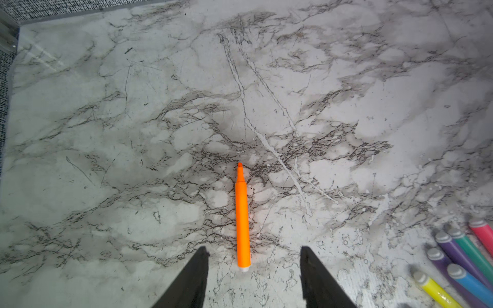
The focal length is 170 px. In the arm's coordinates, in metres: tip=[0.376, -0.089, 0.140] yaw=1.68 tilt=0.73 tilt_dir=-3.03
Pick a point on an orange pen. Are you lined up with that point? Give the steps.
Orange pen: pixel (240, 186)
Where the gripper would land if lowered straight down: (252, 226)
Error right in the image: about -0.015 m
Error up in the image: about 0.047 m
Image right, in the arm's axes = (cos(yaw), sin(yaw)) = (cos(1.68), sin(1.68)) = (-0.109, 0.994)
Image up, in the arm's axes = (-sin(yaw), cos(yaw)) = (-0.994, -0.109)
Move = error right * image right + error up * image up = -0.015 * (-0.109, 0.994) + 0.047 * (-0.994, -0.109) = (-0.045, -0.020) m
New position = tip + move = (0.376, -0.089) + (-0.045, -0.020) = (0.331, -0.109) m
Distance to move = sqrt((-0.045)^2 + (-0.020)^2) = 0.049 m
Lined up (within 0.02 m)? 0.049 >= 0.02, so no
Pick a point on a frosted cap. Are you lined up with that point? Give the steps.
Frosted cap: pixel (456, 268)
Where the gripper would land if lowered straight down: (252, 226)
Error right in the image: about 0.228 m
Error up in the image: about -0.040 m
Image right, in the arm's axes = (cos(yaw), sin(yaw)) = (cos(1.68), sin(1.68)) = (-0.109, 0.994)
Image up, in the arm's axes = (-sin(yaw), cos(yaw)) = (-0.994, -0.109)
Move = error right * image right + error up * image up = 0.228 * (-0.109, 0.994) + (-0.040) * (-0.994, -0.109) = (0.015, 0.231) m
New position = tip + move = (0.376, -0.089) + (0.015, 0.231) = (0.391, 0.142) m
Distance to move = sqrt(0.015^2 + 0.231^2) = 0.231 m
Lined up (within 0.02 m)? 0.231 >= 0.02, so no
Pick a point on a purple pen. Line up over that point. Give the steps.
Purple pen: pixel (451, 247)
Where the gripper would land if lowered straight down: (252, 226)
Error right in the image: about 0.241 m
Error up in the image: about -0.021 m
Image right, in the arm's axes = (cos(yaw), sin(yaw)) = (cos(1.68), sin(1.68)) = (-0.109, 0.994)
Image up, in the arm's axes = (-sin(yaw), cos(yaw)) = (-0.994, -0.109)
Move = error right * image right + error up * image up = 0.241 * (-0.109, 0.994) + (-0.021) * (-0.994, -0.109) = (-0.005, 0.242) m
New position = tip + move = (0.376, -0.089) + (-0.005, 0.242) = (0.371, 0.153) m
Distance to move = sqrt((-0.005)^2 + 0.242^2) = 0.242 m
Already lined up (within 0.02 m)? 0.242 >= 0.02, so no
